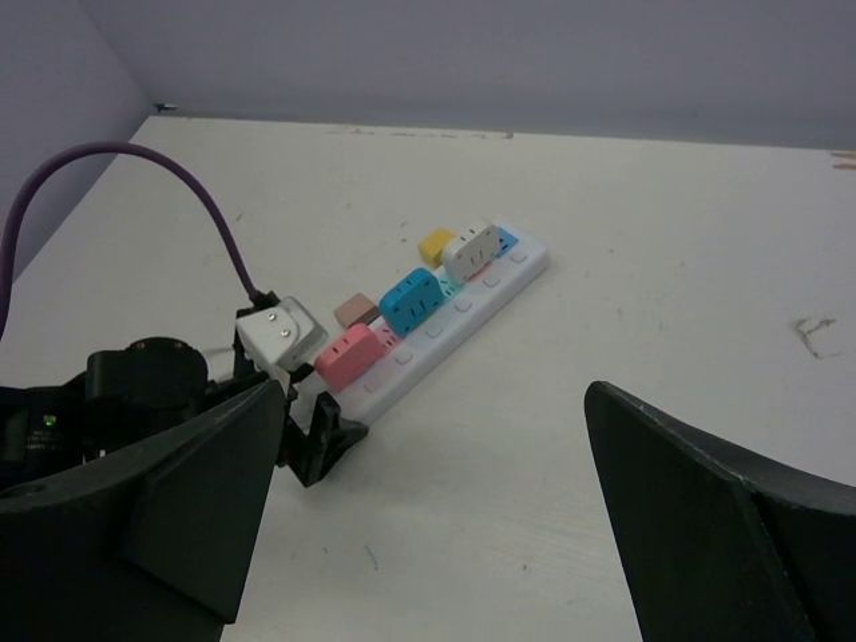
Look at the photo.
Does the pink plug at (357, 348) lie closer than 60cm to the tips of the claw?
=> yes
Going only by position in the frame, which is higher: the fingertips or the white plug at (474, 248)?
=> the white plug at (474, 248)
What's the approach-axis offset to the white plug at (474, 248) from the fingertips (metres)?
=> 0.331m
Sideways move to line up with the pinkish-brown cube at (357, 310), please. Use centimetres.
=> left by 8.8cm
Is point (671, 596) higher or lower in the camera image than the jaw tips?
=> lower
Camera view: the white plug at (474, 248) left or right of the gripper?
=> right
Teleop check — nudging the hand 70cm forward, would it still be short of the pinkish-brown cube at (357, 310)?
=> no
